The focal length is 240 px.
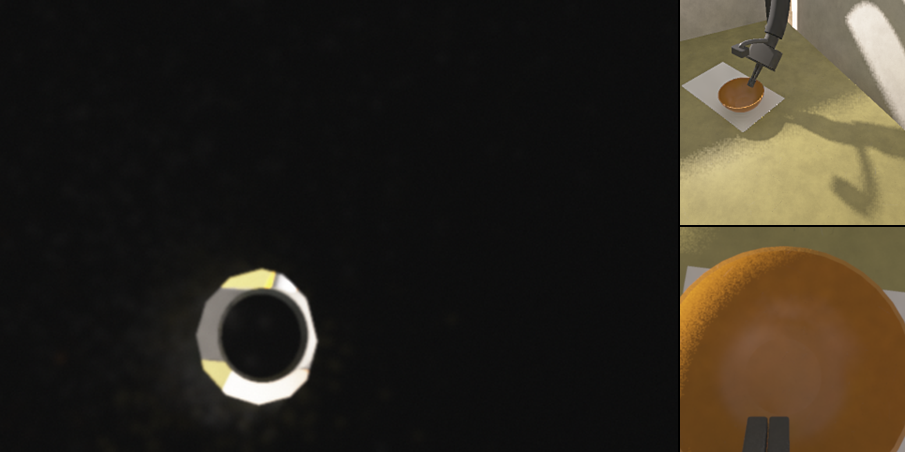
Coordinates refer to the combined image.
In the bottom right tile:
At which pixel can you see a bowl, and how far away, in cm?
[786, 364], 20.3 cm

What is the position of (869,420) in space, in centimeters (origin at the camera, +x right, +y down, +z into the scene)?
(5.5, 5.8, 16.8)

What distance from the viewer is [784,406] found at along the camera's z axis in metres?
0.194

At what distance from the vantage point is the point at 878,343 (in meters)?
0.179

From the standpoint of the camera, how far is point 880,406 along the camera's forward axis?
168 millimetres

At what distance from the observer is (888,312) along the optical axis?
0.164 m

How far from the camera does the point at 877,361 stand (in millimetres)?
179

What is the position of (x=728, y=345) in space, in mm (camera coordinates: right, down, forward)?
(-52, 6, 193)

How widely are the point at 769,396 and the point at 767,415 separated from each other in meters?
0.016

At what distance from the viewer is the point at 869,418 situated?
16.9cm

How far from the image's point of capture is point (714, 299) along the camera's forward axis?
171 millimetres

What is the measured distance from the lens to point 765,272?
17.8 cm
